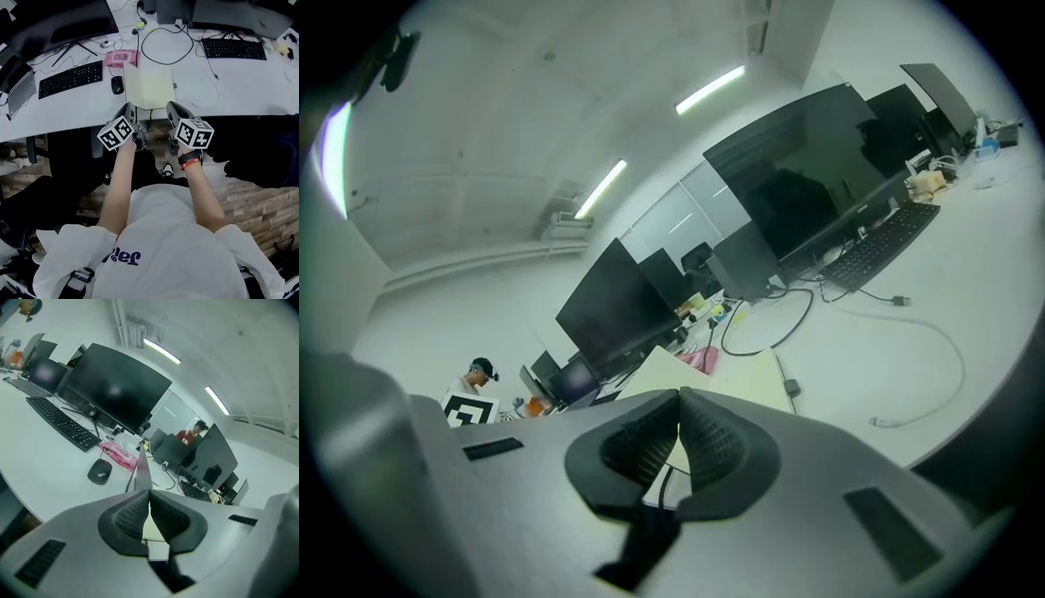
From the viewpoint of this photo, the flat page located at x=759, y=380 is 27 cm away.
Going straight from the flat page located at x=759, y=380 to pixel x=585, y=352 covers 89 cm.
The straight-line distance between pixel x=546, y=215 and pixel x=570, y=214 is 52 cm.
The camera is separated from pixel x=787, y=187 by 38 cm.
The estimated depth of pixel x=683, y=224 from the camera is 320 cm.
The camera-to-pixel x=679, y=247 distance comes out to 333 cm.
